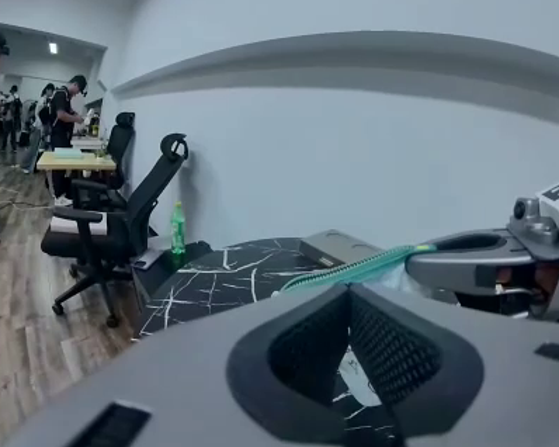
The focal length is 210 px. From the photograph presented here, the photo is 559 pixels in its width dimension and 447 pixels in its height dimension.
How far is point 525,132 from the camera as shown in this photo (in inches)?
12.94

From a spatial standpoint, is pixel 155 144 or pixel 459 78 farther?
pixel 155 144

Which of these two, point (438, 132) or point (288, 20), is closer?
point (438, 132)

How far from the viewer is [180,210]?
966mm

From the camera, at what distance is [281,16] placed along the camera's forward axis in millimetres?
623

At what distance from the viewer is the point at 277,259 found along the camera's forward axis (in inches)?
25.40

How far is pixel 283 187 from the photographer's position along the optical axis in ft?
3.13

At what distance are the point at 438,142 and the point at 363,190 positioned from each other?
0.32 metres

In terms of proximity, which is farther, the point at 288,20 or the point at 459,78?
the point at 288,20

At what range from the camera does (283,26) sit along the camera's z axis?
2.059ft

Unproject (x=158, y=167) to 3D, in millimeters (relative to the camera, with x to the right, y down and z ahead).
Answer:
(-764, -310, 1275)

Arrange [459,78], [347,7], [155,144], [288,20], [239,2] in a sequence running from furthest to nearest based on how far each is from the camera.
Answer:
[155,144], [239,2], [288,20], [347,7], [459,78]

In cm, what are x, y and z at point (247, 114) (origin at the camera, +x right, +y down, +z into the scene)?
(-18.2, -54.0, 101.1)

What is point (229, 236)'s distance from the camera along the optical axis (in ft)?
4.16

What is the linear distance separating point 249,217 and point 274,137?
42.8 centimetres

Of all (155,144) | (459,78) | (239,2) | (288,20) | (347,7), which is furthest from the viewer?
(155,144)

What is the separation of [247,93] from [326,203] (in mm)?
705

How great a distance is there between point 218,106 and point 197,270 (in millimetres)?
1001

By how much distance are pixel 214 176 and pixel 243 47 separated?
2.359 ft

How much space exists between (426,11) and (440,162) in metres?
0.49

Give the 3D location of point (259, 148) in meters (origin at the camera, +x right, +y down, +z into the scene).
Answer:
(-0.108, -0.356, 0.999)

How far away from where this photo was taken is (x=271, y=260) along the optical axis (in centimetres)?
63.5

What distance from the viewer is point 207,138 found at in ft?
4.11
